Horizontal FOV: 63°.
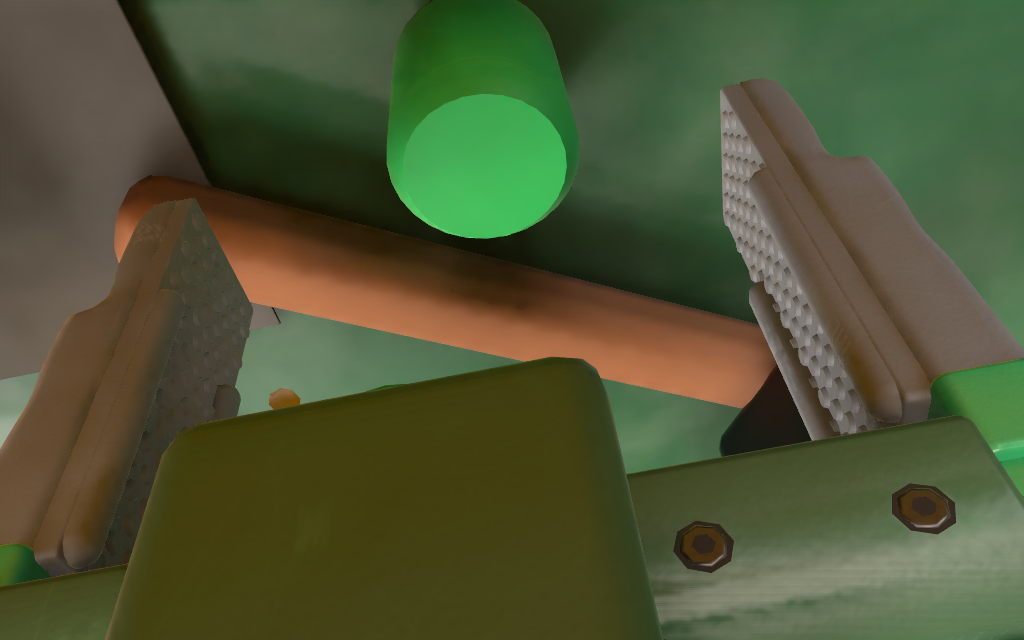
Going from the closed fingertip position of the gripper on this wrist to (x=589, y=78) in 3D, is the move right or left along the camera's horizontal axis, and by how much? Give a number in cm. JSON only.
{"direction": "right", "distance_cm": 2.6}

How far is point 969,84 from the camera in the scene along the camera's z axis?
0.640 ft

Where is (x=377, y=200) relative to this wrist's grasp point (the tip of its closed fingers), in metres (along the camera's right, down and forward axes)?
(-0.025, -0.008, 0.047)

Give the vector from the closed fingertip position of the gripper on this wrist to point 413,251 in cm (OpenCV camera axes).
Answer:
(-1.6, 0.5, 4.4)

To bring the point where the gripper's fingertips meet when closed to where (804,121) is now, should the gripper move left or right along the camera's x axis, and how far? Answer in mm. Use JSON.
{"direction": "right", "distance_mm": 54}

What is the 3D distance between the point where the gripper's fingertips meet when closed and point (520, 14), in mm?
43

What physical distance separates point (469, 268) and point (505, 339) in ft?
0.07

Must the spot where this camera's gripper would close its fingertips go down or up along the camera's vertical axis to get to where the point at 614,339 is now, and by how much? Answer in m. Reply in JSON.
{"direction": "down", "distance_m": 0.026}

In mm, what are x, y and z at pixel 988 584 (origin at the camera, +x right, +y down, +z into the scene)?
(35, 20, 62)

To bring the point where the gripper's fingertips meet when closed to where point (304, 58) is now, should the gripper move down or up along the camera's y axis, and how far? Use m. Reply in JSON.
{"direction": "up", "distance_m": 0.035}

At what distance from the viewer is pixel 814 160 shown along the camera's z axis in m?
0.12

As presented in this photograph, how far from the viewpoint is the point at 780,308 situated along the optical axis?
13.2cm

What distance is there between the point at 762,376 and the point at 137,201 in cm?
16.0

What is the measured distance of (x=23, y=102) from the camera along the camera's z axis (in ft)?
0.58

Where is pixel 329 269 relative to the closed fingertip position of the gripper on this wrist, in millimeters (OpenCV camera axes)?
(-34, 10, 34)

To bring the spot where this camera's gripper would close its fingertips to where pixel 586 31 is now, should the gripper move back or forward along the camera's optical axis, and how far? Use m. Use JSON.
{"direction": "forward", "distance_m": 0.023}

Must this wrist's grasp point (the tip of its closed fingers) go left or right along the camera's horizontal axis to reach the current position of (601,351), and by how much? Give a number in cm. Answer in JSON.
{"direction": "right", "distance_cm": 3.1}

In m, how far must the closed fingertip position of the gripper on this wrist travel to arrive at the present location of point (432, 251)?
0.05

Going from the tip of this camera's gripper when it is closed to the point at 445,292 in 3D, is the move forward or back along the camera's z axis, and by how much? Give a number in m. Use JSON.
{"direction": "forward", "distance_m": 0.042}

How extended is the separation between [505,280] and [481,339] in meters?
0.02
